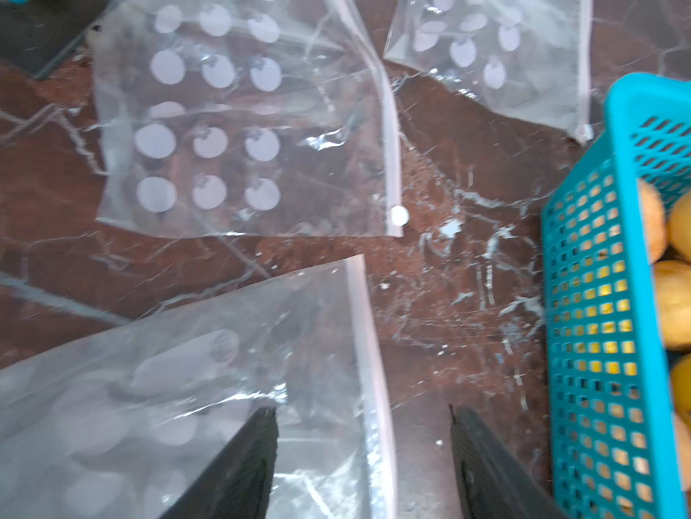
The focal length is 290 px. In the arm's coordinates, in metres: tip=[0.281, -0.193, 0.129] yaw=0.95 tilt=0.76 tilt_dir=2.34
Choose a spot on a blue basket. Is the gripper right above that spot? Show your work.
Blue basket: at (686, 134)
Spot straight below the gripper: (336, 381)
Offset right in the picture ≈ 0.242 m
Offset up in the picture ≈ 0.158 m
Picture right, in the arm's axes = (cos(yaw), sin(yaw)) = (cos(0.95), sin(0.95)) = (0.582, 0.813)
Picture up, in the arm's axes = (-sin(yaw), cos(yaw)) = (-0.813, 0.582)
Move = offset right · picture right + offset up · picture up = 0.242 · (0.582, 0.813) + 0.158 · (-0.813, 0.582) = (0.012, 0.289) m
Target = tip + move = (0.281, -0.193) + (0.012, 0.289) = (0.293, 0.096) m
Length of the move = √(0.012² + 0.289²) = 0.289 m
Lined up (within 0.02 m)? 0.289 ≥ 0.02, so no
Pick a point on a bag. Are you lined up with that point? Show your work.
Bag: at (248, 123)
Spot straight below the gripper: (336, 381)
Offset right in the picture ≈ -0.076 m
Offset up in the picture ≈ 0.188 m
Picture right, in the arm's axes = (cos(yaw), sin(yaw)) = (cos(0.95), sin(0.95)) = (0.582, 0.813)
Picture up, in the arm's axes = (-sin(yaw), cos(yaw)) = (-0.813, 0.582)
Move = offset right · picture right + offset up · picture up = -0.076 · (0.582, 0.813) + 0.188 · (-0.813, 0.582) = (-0.197, 0.048) m
Target = tip + move = (0.281, -0.193) + (-0.197, 0.048) = (0.084, -0.145) m
Length of the move = √((-0.197)² + 0.048²) = 0.203 m
Lined up (within 0.02 m)? 0.203 ≥ 0.02, so no
